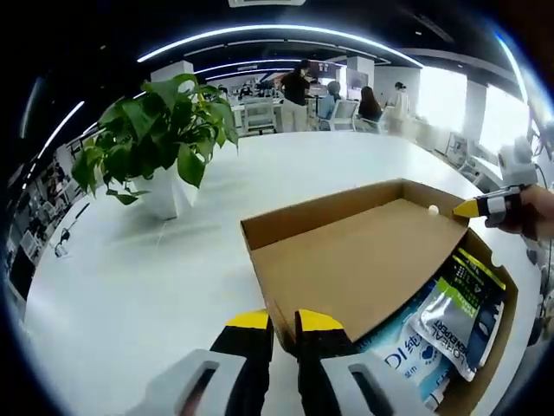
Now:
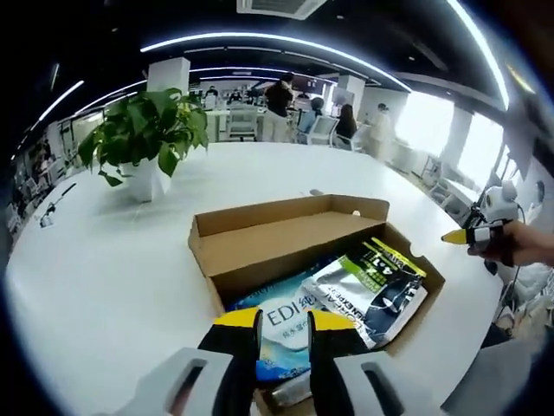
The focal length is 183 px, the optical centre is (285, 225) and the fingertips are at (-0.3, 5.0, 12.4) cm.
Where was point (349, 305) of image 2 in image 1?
[454, 339]
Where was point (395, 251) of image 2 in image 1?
[479, 262]
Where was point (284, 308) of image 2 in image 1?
[391, 357]
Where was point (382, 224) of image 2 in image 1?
[466, 231]
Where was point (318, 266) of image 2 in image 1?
[419, 296]
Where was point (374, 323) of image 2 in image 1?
[473, 353]
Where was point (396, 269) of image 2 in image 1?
[483, 283]
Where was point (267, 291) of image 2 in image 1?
[370, 341]
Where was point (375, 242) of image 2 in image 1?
[462, 253]
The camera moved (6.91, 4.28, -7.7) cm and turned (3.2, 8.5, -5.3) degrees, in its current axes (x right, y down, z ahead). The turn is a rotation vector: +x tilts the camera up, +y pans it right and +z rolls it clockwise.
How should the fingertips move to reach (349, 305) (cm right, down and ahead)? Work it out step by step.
Match in image 1: (454, 339)
Lens distortion: too large to triangulate
Estimated depth ≈ 18.4 cm
Right of the camera ≈ 7.3 cm
Down from the camera ≈ 9.1 cm
From the fingertips = (right, down, depth) − fingertips = (7.3, 9.1, 18.4) − (-0.3, 5.0, 12.4) = (7.6, 4.1, 6.0) cm
Is that point where the fingertips would close? no
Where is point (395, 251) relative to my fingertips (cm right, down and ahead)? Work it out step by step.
Match in image 1: (479, 262)
Lens distortion: too large to triangulate
Estimated depth ≈ 25.2 cm
Right of the camera ≈ 17.6 cm
Down from the camera ≈ 4.2 cm
From the fingertips = (right, down, depth) − fingertips = (17.6, 4.2, 25.2) − (-0.3, 5.0, 12.4) = (17.9, -0.8, 12.8) cm
Is that point where the fingertips would close? no
